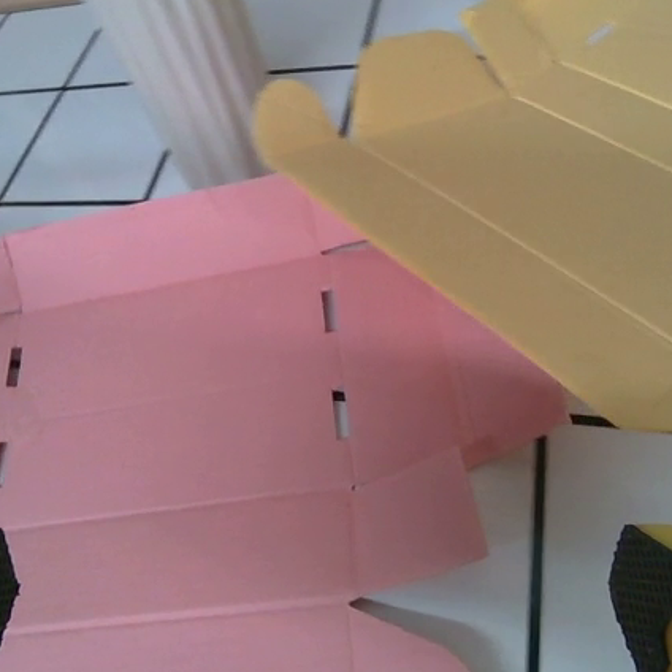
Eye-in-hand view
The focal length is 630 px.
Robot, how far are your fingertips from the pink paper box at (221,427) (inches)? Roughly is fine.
Estimated at 6 inches.

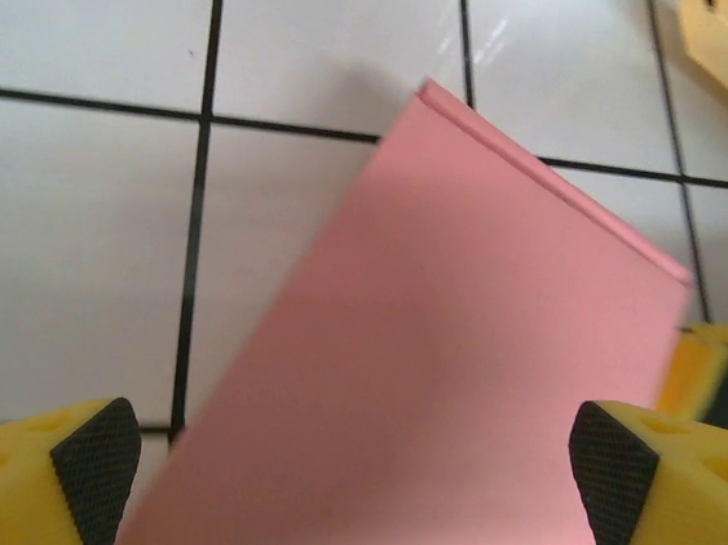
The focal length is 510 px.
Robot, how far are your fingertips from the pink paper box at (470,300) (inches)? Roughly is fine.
Estimated at 2 inches.

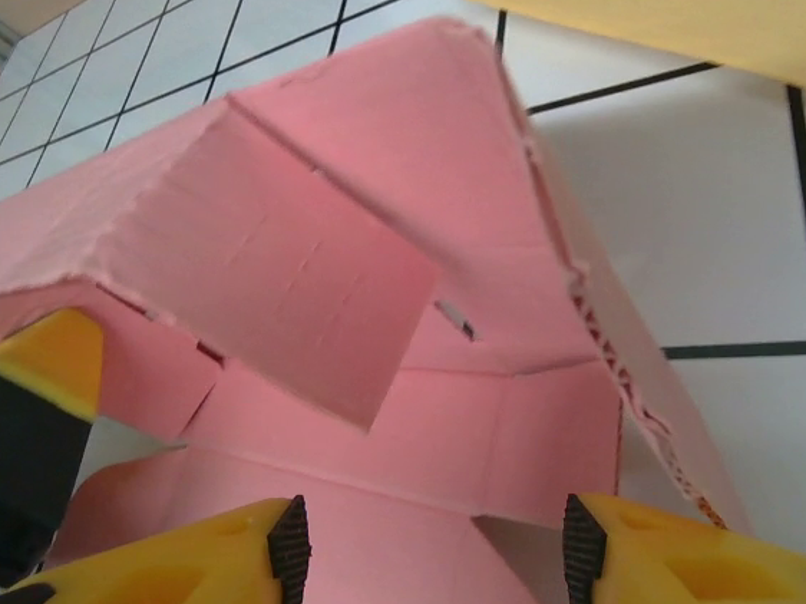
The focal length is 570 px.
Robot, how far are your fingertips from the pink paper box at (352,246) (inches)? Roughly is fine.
Estimated at 2 inches.

